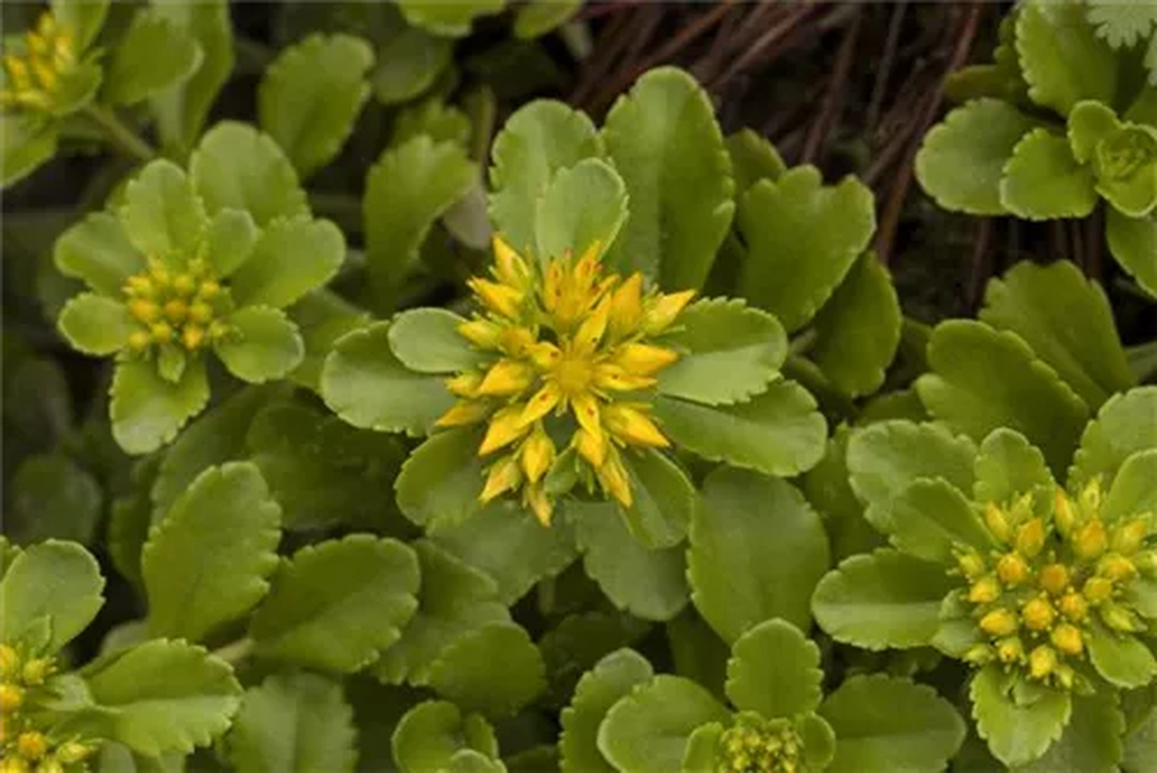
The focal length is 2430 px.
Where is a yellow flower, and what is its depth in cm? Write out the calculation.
Position in the image: (563, 371)
Opposite edges: (535, 514), (591, 246)
Size in the image = √((591 - 535)² + (514 - 246)²) = 274 px
Actual size ≈ 3.3 cm
Distance from the camera = focal length × actual size / size in the image = 2430 × 3.3 / 274 = 29.3 cm
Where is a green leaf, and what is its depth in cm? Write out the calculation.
Position in the image: (669, 179)
Opposite edges: (662, 68), (679, 288)
Size in the image = √((679 - 662)² + (288 - 68)²) = 221 px
Actual size ≈ 2.9 cm
Distance from the camera = focal length × actual size / size in the image = 2430 × 2.9 / 221 = 31.9 cm
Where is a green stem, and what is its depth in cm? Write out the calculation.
Position in the image: (121, 133)
Opposite edges: (86, 107), (153, 158)
Size in the image = √((153 - 86)² + (158 - 107)²) = 84 px
Actual size ≈ 1.2 cm
Distance from the camera = focal length × actual size / size in the image = 2430 × 1.2 / 84 = 34.7 cm
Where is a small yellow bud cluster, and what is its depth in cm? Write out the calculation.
Position in the image: (174, 306)
Opposite edges: (130, 308), (225, 302)
Size in the image = √((225 - 130)² + (308 - 302)²) = 95 px
Actual size ≈ 1.3 cm
Distance from the camera = focal length × actual size / size in the image = 2430 × 1.3 / 95 = 33.3 cm
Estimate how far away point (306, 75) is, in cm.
35.9
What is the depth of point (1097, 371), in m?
0.321
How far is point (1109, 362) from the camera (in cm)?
31.9
